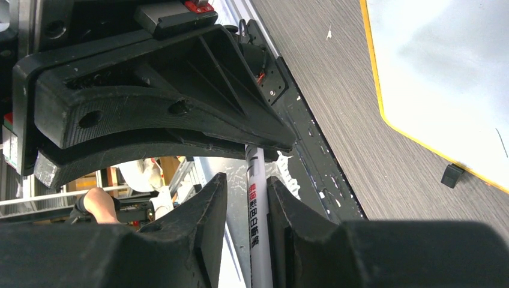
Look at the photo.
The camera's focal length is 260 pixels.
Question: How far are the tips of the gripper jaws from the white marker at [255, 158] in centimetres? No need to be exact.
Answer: 2

